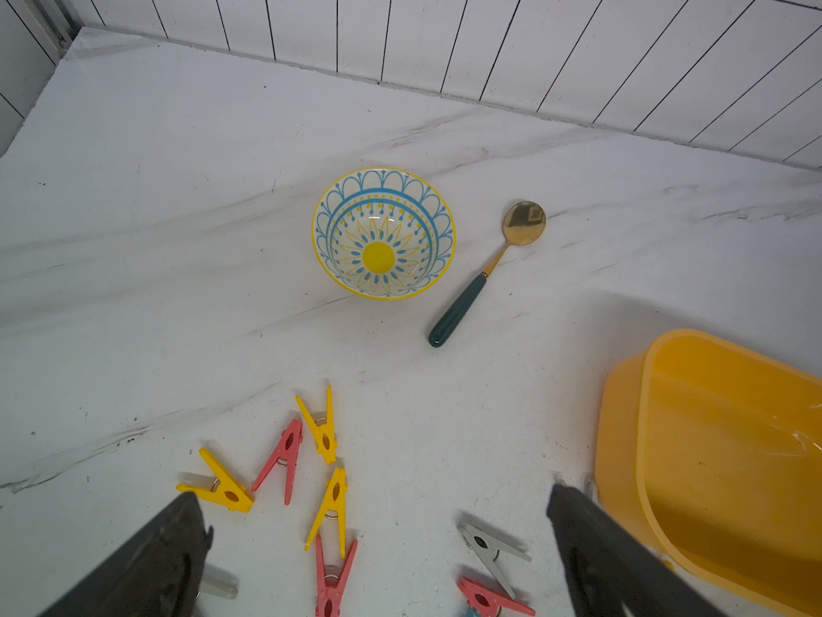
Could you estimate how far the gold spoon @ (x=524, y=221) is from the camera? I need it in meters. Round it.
Roughly 0.36 m.

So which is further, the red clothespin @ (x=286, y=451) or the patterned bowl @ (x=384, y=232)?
The patterned bowl, I'd say.

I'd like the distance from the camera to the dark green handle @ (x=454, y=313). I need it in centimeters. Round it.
The dark green handle @ (x=454, y=313) sits about 32 cm away.

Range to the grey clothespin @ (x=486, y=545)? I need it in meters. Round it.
0.27 m from the camera.

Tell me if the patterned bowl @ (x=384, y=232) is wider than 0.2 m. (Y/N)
N.

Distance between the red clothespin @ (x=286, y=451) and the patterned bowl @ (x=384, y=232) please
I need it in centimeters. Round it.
About 20 cm, straight-line.

